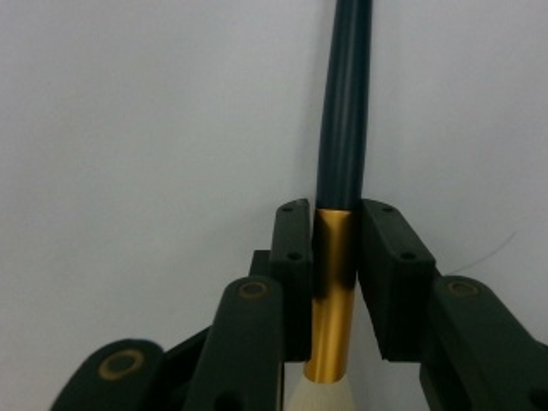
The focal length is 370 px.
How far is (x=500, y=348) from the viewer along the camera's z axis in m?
0.05

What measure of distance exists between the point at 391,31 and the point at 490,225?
6.7 cm

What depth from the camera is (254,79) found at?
0.369ft

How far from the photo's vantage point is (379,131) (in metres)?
0.11

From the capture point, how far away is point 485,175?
0.362 feet

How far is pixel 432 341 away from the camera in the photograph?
0.07 m

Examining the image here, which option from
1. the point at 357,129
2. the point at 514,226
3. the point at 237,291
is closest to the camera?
the point at 237,291

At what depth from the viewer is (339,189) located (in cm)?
9.0

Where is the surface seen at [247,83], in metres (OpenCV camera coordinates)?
(-0.008, -0.037, 0.112)

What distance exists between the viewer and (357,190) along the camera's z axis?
0.298 ft

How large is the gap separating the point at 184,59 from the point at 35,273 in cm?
7.9

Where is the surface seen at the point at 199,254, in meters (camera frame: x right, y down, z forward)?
(-0.022, 0.015, 0.116)

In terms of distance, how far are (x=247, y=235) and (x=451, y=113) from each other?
0.07m

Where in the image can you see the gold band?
(331, 290)

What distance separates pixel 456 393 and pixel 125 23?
0.12 metres

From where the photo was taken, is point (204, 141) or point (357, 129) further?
point (204, 141)

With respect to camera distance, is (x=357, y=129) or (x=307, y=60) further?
(x=307, y=60)

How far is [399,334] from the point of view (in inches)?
2.84
